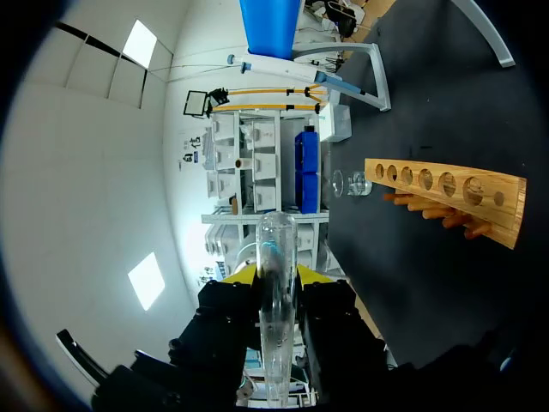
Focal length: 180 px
Input: Let me check the distance from the surface at x=217, y=94 to the surface at x=190, y=311.
Output: approx. 11.7 feet
Input: What depth does the camera see the surface at x=313, y=230 at?
Output: approx. 6.5 feet
Input: The surface at x=190, y=311 vs the surface at x=215, y=111, which is nearer the lens?
Output: the surface at x=215, y=111
